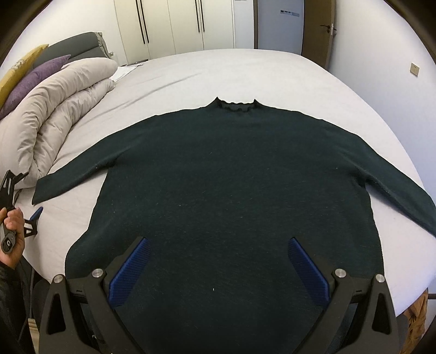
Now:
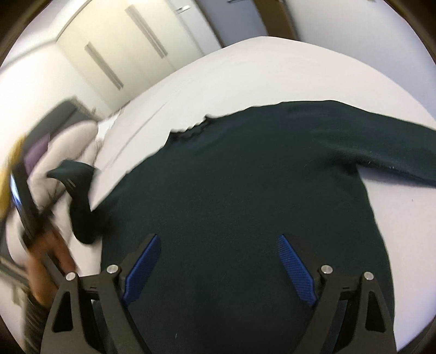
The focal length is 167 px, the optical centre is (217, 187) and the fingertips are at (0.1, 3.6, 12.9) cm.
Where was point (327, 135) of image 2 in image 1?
[350, 155]
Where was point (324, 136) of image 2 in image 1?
[348, 155]
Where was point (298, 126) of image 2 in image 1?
[333, 141]
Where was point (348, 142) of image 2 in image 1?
[362, 166]
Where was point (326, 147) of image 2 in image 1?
[348, 162]
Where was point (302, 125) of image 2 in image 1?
[335, 141]
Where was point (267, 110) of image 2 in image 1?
[310, 120]
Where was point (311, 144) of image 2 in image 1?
[340, 156]
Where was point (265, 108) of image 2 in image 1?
[308, 117]
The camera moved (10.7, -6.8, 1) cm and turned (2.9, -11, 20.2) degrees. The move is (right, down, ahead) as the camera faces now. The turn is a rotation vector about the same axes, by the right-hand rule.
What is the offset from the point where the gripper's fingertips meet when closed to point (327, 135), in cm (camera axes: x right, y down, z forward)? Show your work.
Match in image 1: (350, 155)
Lens distortion: too large to triangulate
Depth by eye ≈ 17.9 cm
Right of the camera ≈ 14.6 cm
Down from the camera ≈ -7.0 cm
From the fingertips = (right, down, depth) - fingertips = (14.6, -7.0, 17.9) - (0.1, 3.6, 12.9) = (14.5, -10.6, 5.0) cm
Between the fingers? no
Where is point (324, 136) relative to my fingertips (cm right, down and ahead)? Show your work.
Match in image 1: (348, 155)
Lens distortion: too large to triangulate
Depth by eye ≈ 18.1 cm
Right of the camera ≈ 14.2 cm
Down from the camera ≈ -6.8 cm
From the fingertips = (right, down, depth) - fingertips = (14.2, -6.8, 18.1) - (0.1, 3.6, 12.9) = (14.1, -10.4, 5.2) cm
Between the fingers? no
